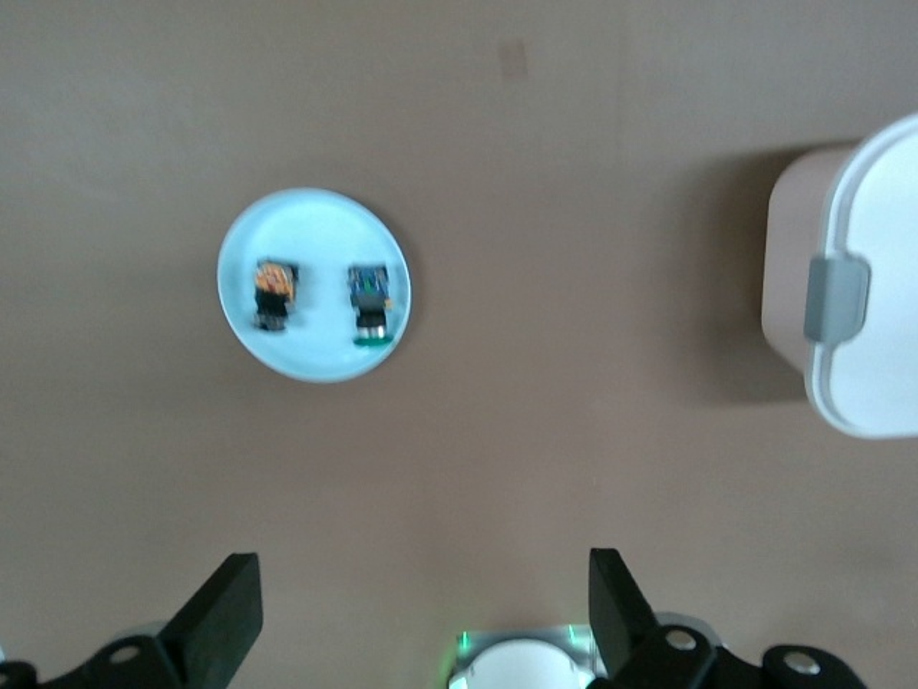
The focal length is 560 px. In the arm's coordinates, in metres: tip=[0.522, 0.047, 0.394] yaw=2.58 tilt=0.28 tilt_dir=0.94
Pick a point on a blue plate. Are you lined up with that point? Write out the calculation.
Blue plate: pixel (320, 230)
Where the gripper would land: (458, 267)
Gap right in the image ≈ -0.131 m
Gap up in the image ≈ 0.039 m
Image right, in the arm's axes = (cos(yaw), sin(yaw)) = (cos(2.58), sin(2.58)) = (-0.846, 0.533)
Image up, in the arm's axes = (-sin(yaw), cos(yaw)) = (-0.533, -0.846)
Move = gap right × image right + gap up × image up = -0.131 × (-0.846, 0.533) + 0.039 × (-0.533, -0.846) = (0.090, -0.103) m
New position = tip + move = (0.522, 0.047) + (0.090, -0.103) = (0.612, -0.056) m
Length of the move = √(0.090² + (-0.103)²) = 0.137 m
Lined up (within 0.02 m)? 0.137 ≥ 0.02, so no
